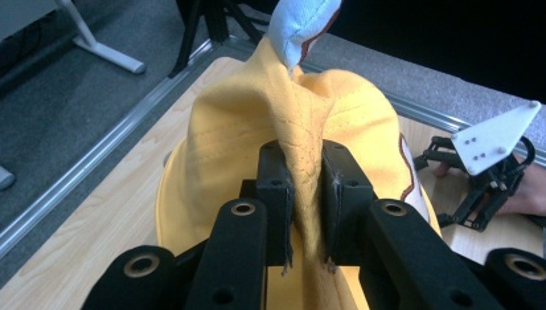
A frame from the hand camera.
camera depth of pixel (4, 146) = 1.25 meters
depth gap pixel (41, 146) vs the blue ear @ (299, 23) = 1.15 meters
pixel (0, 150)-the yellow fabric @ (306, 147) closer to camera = the yellow fabric @ (306, 147)
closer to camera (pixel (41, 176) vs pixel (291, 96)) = pixel (291, 96)
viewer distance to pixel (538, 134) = 1.22 meters
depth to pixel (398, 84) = 1.37 meters
